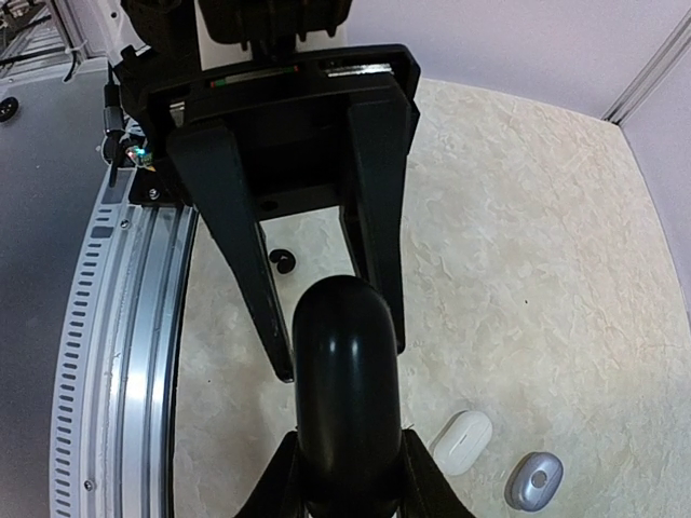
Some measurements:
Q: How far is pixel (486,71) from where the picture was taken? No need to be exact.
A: About 55 centimeters.
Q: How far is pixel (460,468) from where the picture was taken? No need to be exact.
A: About 28 centimeters.
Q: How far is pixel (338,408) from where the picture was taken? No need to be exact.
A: About 7 centimeters.
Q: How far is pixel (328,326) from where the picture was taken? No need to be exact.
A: About 8 centimeters.
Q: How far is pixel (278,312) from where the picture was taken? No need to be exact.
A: About 10 centimeters.
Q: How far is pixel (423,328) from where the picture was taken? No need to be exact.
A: About 35 centimeters.
